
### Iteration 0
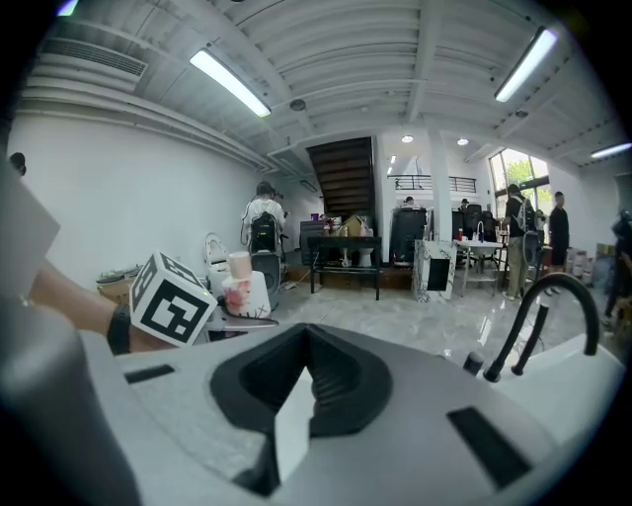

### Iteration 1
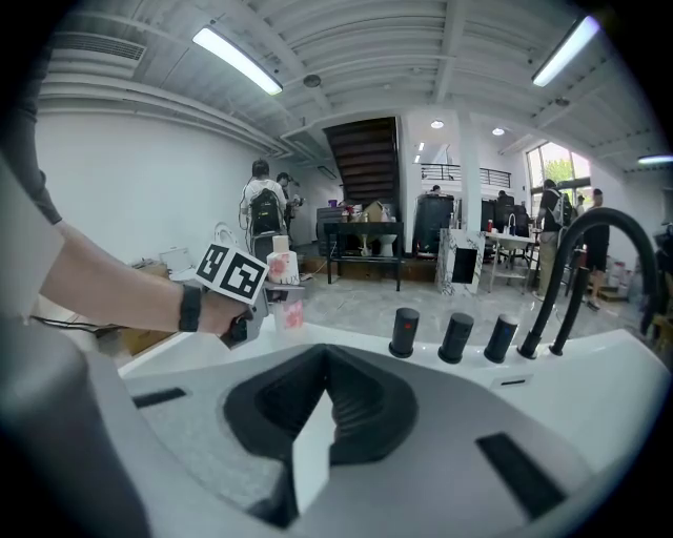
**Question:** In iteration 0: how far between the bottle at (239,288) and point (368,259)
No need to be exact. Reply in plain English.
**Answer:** Just about 2.6 m.

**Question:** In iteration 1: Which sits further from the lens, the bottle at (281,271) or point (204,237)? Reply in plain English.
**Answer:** Point (204,237), by depth.

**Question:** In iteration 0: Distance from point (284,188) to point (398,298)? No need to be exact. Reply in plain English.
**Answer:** About 4.2 m apart.

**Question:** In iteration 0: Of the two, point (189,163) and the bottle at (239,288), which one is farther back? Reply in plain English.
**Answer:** That would be point (189,163).

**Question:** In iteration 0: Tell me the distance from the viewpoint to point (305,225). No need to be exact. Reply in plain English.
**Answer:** About 2.7 m from the camera.

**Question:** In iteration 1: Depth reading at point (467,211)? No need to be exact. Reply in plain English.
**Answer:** It's about 1.8 m away.

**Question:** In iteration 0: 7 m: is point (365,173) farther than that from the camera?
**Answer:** No

